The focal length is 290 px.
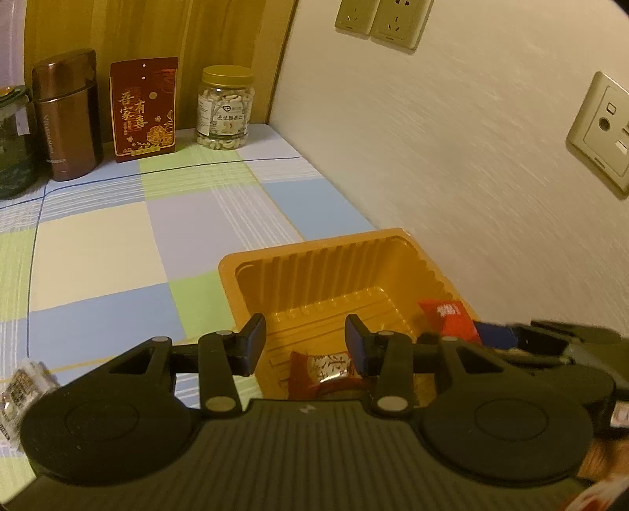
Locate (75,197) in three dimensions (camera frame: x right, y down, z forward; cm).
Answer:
(-33.1, -7.4, 32.3)

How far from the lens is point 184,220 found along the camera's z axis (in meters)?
0.345

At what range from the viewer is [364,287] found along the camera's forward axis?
0.327m

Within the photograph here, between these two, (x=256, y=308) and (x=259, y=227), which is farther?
(x=259, y=227)

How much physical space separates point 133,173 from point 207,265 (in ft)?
0.731

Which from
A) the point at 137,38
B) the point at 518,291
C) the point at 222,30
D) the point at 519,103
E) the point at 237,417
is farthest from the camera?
the point at 222,30

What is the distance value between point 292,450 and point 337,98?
0.474m

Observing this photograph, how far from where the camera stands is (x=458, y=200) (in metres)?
0.306

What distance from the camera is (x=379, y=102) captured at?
0.362 meters

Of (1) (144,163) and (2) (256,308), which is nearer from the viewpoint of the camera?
(2) (256,308)

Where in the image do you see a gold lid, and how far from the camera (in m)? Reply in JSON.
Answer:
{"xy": [227, 76], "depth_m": 0.404}

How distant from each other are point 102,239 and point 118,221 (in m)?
0.035

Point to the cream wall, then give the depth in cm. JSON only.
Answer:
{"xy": [452, 157], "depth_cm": 29.8}

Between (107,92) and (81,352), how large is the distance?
0.405 meters

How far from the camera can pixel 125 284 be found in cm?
25.9

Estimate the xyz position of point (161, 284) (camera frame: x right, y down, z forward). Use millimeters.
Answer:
(-146, 36, 272)

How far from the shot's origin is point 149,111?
0.370 metres

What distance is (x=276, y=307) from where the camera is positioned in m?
0.278

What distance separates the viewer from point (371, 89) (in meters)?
0.367
